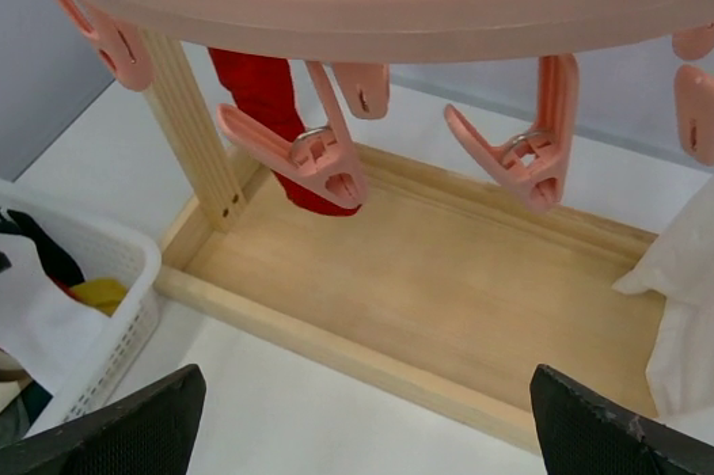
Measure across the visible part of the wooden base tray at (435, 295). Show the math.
True span: about 48.7 cm
Edges: (181, 216), (647, 358)
Span in the image = sqrt((647 - 181)^2 + (358 - 216)^2) = 487 px
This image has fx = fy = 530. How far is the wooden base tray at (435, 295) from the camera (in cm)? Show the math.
Depth = focal length * true span / span in the image = 530 * 48.7 / 487 = 53.0 cm
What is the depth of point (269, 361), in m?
0.528
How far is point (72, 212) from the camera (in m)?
0.501
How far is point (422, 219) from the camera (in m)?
0.595
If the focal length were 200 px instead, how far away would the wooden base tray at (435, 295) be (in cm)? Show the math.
Depth = focal length * true span / span in the image = 200 * 48.7 / 487 = 20.0 cm
